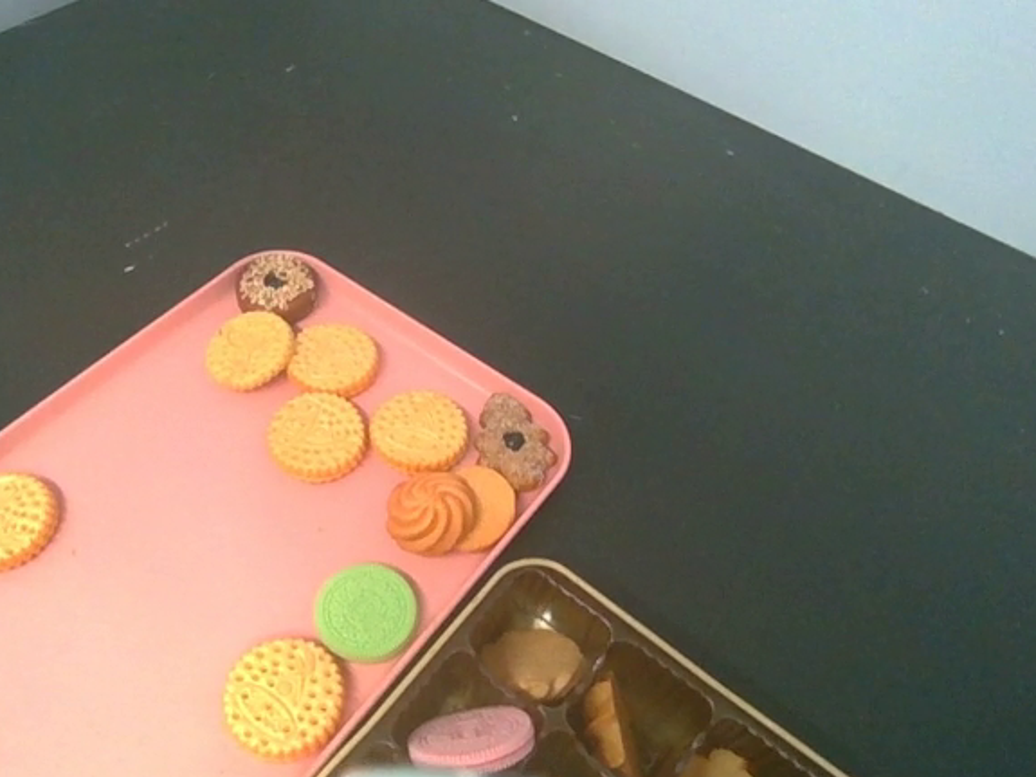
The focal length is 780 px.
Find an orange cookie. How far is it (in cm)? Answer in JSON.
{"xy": [417, 422], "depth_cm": 38.4}
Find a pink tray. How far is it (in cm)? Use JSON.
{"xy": [13, 689], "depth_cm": 31.2}
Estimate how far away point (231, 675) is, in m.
0.310
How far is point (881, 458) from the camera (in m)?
0.404
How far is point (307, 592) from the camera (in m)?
0.342
